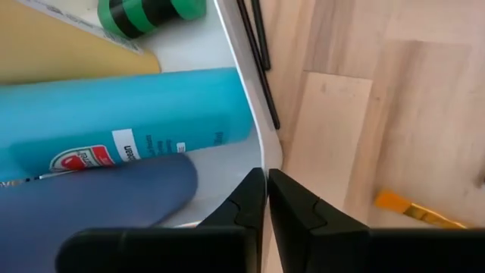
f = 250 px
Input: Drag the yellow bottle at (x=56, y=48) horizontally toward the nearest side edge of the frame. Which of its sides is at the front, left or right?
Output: left
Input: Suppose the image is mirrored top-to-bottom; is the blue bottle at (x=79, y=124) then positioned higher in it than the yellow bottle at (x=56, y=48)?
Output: yes
